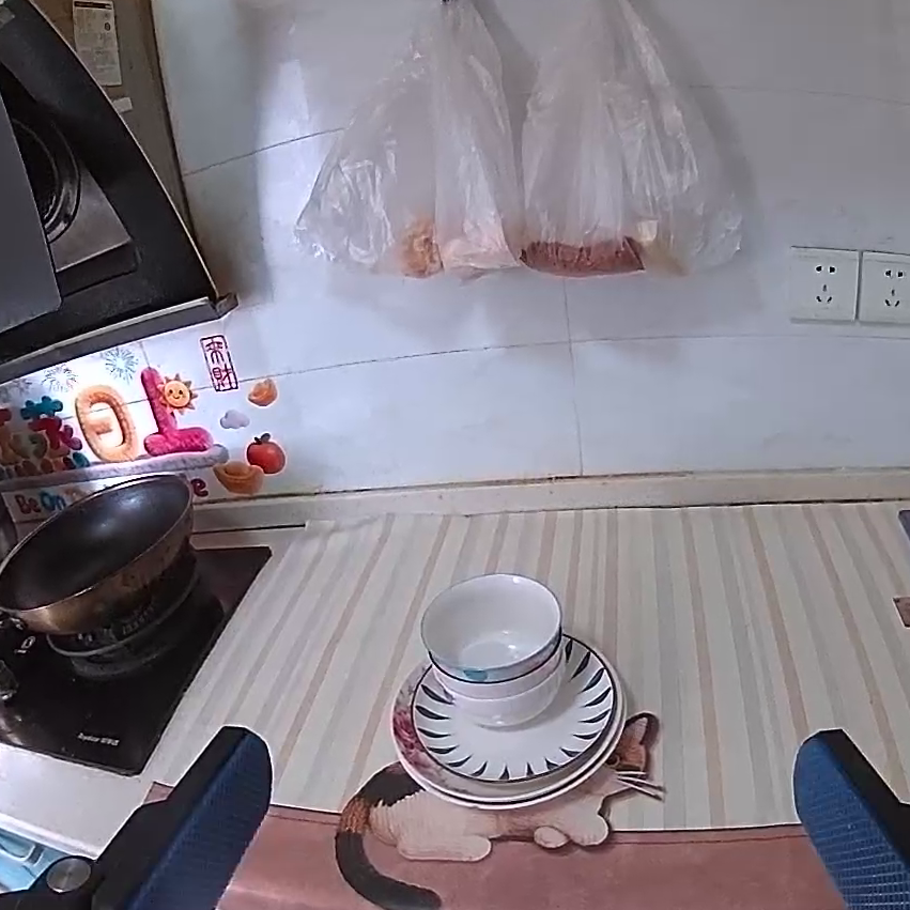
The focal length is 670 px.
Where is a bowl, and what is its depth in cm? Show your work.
Position in the image: (490, 630)
Edge pixels: (424, 645), (559, 611)
Size in the image = √((559 − 424)² + (645 − 611)²) = 139 px
Real size ≈ 11.6 cm
Distance from the camera = focal length × real size ÷ size in the image = 670 × 11.6 ÷ 139 = 55.9 cm
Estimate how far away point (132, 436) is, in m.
0.88
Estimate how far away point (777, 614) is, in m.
0.68
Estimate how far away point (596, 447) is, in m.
0.84
